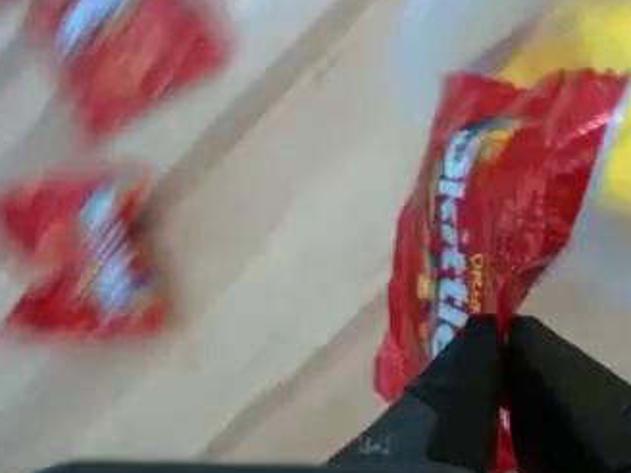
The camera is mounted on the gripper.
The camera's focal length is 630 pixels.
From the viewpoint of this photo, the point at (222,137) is 0.314 m away.
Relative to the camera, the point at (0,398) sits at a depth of 0.330 m.
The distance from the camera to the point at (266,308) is 0.295 m.
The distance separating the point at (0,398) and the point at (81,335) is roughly 0.051 m.
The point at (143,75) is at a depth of 0.328 m.
